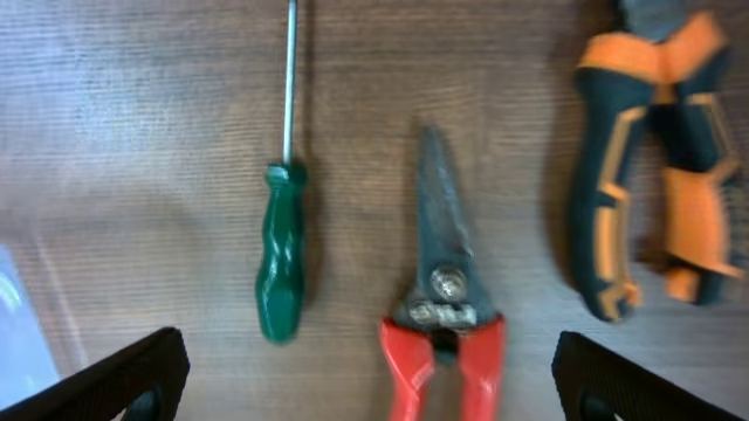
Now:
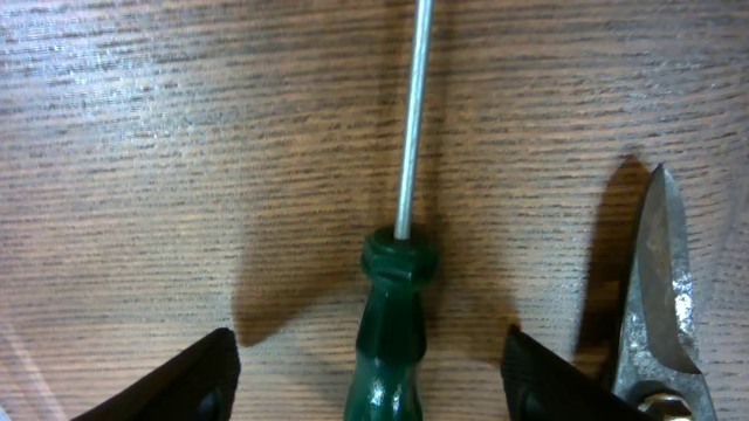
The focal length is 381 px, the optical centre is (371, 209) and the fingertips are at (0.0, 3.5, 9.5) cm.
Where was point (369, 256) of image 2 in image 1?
[268, 172]
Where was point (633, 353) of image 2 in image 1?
[428, 242]
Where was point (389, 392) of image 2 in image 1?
[277, 252]
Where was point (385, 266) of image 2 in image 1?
[275, 177]
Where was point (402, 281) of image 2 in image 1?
[284, 185]
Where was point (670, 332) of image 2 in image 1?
[447, 228]
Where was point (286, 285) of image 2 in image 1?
[224, 199]
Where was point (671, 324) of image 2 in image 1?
[447, 222]
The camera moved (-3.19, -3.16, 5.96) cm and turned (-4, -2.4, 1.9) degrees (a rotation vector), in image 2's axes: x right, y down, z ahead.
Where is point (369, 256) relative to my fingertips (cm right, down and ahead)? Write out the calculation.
Match in image 1: (268, 172)
Lens distortion: small
Without the rotation = (268, 172) rotated by (4, 2.4, -1.9) degrees = (283, 149)
Parallax in y = 149 - 256 = -107 px
Pixels from centre = 149 - 209 = -60 px
Depth = (focal length * move down - pixels from centre * move ahead) / parallax = (381 * (-3.16) - (-60) * 5.96) / (-107) = (-1203.96 - (-357.6)) / (-107) = -846.36 / (-107) = 7.9 cm
Right of the camera = (x - centre x) * depth / focal length = (369 - 371) * 7.9 / 381 = 0.0 cm
Down from the camera = (y - centre y) * depth / focal length = (256 - 209) * 7.9 / 381 = 1.0 cm
From the fingertips = (right, down, depth) - fingertips = (0.0, 1.0, 7.9) - (0.0, 3.5, 9.5) = (0.0, -2.5, -1.6) cm
Between the fingers? no
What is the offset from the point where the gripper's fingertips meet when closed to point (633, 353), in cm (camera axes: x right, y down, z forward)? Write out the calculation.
Match in image 1: (428, 242)
Lens distortion: small
Without the rotation = (428, 242) rotated by (4, 2.4, -1.9) degrees = (445, 213)
Parallax in x = 445 - 633 = -188 px
Pixels from centre = 445 - 371 = 74 px
Depth = (focal length * move right - pixels from centre * move ahead) / parallax = (381 * (-3.19) - 74 * 5.96) / (-188) = (-1215.39 - 441.04) / (-188) = -1656.43 / (-188) = 8.8 cm
Right of the camera = (x - centre x) * depth / focal length = (633 - 371) * 8.8 / 381 = 6.1 cm
Down from the camera = (y - centre y) * depth / focal length = (353 - 209) * 8.8 / 381 = 3.3 cm
From the fingertips = (right, down, depth) - fingertips = (6.1, 3.3, 8.8) - (0.0, 3.5, 9.5) = (6.1, -0.2, -0.7) cm
Between the fingers? no
